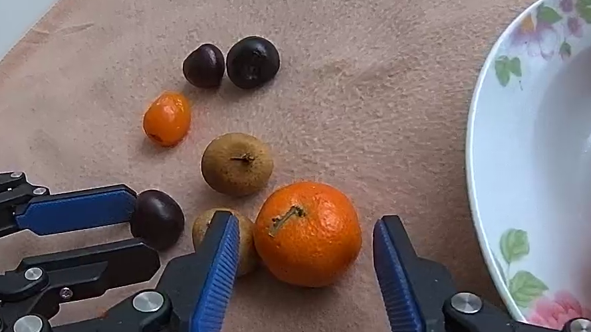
Carrying the cloth located at x=366, y=1 to the plate located at x=519, y=127 means a horizontal move to the right in the frame.
Pushing the mandarin located at x=308, y=234 to the cloth located at x=366, y=1 moves it, in depth from the camera, farther
Sliding the plate located at x=519, y=127 over to the mandarin located at x=308, y=234 would move it in the image in this vertical direction: down.
The answer for where the plate located at x=519, y=127 is vertically in the image relative to the cloth located at x=366, y=1 is down.
To reach the plate located at x=519, y=127, the mandarin located at x=308, y=234 would have to move horizontally in the image, toward the right.
Against the plate located at x=519, y=127, in depth from the camera, the cloth located at x=366, y=1 is farther.
